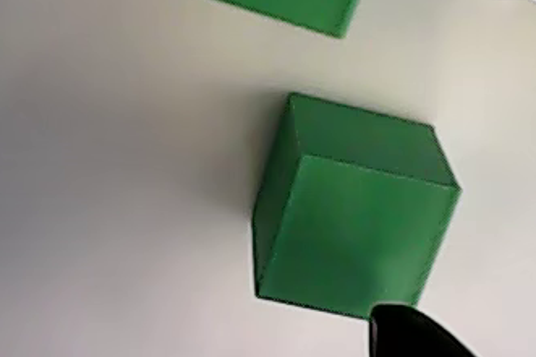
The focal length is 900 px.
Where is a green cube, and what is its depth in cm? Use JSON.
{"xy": [358, 192], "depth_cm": 11.0}
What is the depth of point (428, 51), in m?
0.122
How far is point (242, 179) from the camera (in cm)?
13.0
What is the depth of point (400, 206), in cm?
11.1
